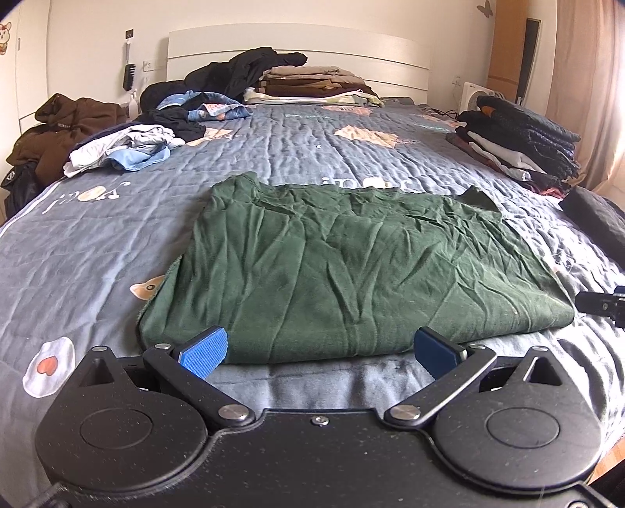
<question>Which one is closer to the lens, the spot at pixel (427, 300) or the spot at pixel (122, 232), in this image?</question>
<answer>the spot at pixel (427, 300)</answer>
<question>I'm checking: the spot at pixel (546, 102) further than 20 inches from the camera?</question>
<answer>yes</answer>
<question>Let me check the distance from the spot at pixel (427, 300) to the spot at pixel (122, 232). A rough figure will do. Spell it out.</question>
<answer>fifteen inches</answer>
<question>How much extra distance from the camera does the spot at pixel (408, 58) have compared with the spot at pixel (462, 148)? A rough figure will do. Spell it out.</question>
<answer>twenty-eight inches</answer>
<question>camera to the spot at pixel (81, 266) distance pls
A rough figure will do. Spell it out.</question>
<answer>eleven inches</answer>
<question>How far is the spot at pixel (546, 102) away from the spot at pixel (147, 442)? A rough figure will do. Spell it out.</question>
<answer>eighty-seven inches</answer>
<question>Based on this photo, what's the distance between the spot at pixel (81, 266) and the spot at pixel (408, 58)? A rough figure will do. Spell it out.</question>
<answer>eighty-three inches</answer>
